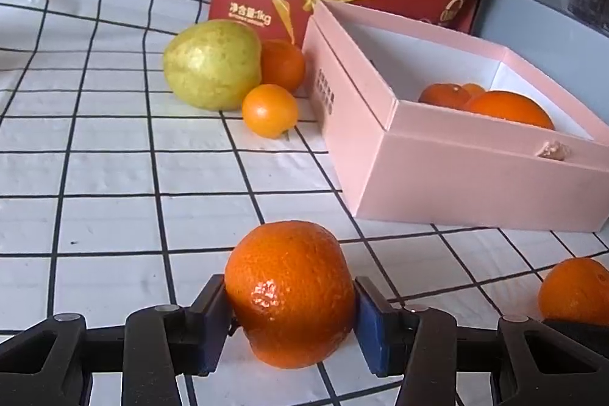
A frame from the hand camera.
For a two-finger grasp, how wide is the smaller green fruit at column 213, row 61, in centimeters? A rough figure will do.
6 centimeters.
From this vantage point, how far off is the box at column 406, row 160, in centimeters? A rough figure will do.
21 centimeters.
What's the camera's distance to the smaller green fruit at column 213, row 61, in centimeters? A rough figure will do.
26 centimeters.
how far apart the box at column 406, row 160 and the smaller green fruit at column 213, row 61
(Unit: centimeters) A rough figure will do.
13 centimeters.
